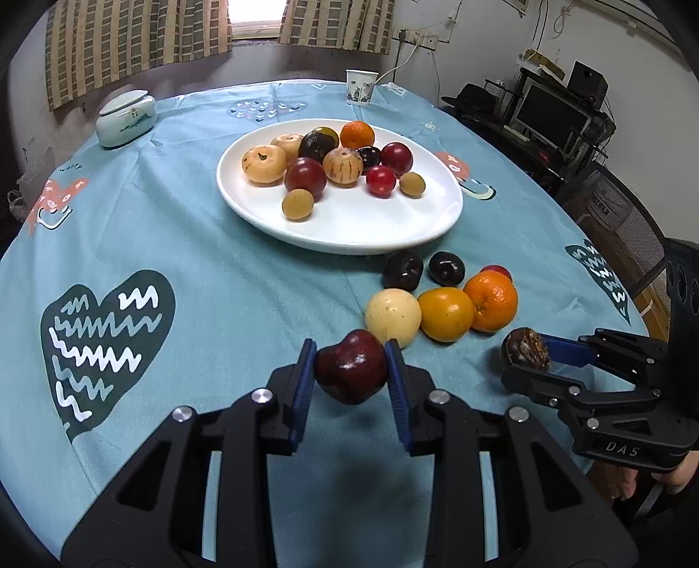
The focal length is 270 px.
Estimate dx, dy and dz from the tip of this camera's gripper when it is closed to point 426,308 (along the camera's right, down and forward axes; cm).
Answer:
(5.0, -1.5, 3.8)

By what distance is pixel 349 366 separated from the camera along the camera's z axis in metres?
0.102

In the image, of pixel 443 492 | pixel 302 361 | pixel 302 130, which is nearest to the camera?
pixel 443 492

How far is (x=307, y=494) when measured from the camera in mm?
106

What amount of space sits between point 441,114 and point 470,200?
35.4cm

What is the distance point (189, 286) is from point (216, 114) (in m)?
0.416

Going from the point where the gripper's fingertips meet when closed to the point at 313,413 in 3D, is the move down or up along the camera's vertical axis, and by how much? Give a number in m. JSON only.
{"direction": "down", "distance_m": 0.042}

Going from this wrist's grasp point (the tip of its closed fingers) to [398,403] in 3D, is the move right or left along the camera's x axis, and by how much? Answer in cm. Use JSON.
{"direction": "right", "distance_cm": 1.8}

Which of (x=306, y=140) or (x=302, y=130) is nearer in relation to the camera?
(x=306, y=140)

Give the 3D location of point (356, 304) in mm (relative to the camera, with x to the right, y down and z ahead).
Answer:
(5, 19, 191)

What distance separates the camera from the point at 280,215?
0.750 ft

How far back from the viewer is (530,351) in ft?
0.441

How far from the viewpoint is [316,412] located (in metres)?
0.138

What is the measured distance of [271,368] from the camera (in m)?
0.150

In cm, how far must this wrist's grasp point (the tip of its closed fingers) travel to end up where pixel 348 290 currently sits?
7.1

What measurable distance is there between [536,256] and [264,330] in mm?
300

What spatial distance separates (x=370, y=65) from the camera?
3.126ft

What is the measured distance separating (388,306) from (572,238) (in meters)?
0.369

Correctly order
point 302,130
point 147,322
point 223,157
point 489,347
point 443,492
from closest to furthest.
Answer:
point 443,492, point 147,322, point 489,347, point 223,157, point 302,130

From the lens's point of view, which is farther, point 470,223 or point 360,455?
point 470,223

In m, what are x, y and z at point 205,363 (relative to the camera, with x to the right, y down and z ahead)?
(-0.089, 0.053, 0.144)

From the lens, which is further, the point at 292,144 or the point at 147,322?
the point at 292,144

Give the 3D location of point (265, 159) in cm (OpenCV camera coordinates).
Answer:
(-8.3, -11.6, 23.8)

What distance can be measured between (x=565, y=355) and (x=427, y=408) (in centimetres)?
14.5

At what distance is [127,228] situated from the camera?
0.199m

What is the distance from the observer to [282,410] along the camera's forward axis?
0.074 metres

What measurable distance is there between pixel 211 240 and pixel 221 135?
0.245 metres
